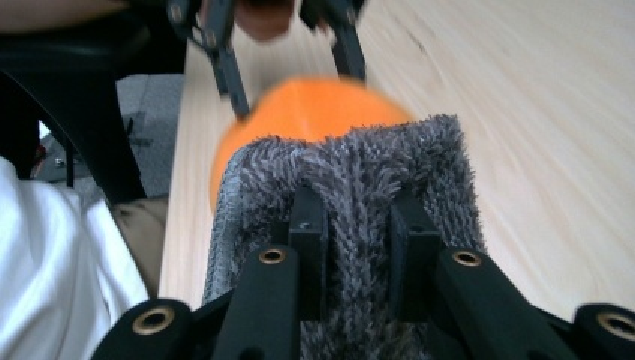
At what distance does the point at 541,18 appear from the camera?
15.12 inches

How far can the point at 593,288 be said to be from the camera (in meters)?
0.182

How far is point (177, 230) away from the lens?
0.754ft

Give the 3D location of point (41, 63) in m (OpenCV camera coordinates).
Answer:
(-0.266, -0.112, 0.311)

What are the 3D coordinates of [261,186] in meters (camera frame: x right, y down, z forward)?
(-0.015, 0.002, 0.085)

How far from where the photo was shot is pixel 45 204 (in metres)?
0.302

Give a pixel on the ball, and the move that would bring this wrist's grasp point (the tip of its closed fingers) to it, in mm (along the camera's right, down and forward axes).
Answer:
(300, 105), offset (-16, -37, 21)

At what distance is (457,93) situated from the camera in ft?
0.998

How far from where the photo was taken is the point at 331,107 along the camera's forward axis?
127 mm

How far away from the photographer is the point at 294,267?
0.064m

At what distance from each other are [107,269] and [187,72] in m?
0.219

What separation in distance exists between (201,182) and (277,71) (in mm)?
159

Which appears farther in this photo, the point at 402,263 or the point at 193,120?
the point at 193,120

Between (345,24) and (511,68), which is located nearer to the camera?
(345,24)

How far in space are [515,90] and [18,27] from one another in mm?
461

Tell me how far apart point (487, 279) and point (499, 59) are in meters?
0.348

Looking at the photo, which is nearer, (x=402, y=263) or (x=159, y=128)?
(x=402, y=263)

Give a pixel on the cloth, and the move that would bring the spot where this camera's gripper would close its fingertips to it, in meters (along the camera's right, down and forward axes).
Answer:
[352, 186], offset (0.000, -0.005, -0.030)

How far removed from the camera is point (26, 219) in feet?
0.887
